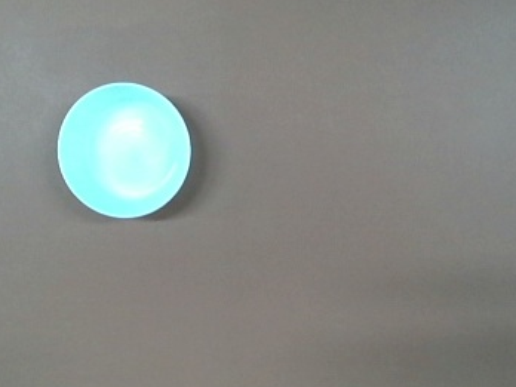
Question: For the blue bowl located at (125, 135), is its width over 10 inches?
Answer: No

Question: Where along the depth axis is the blue bowl located at (125, 135), counting from the camera? Tell me briefly.
Answer: Roughly 21.3 inches.

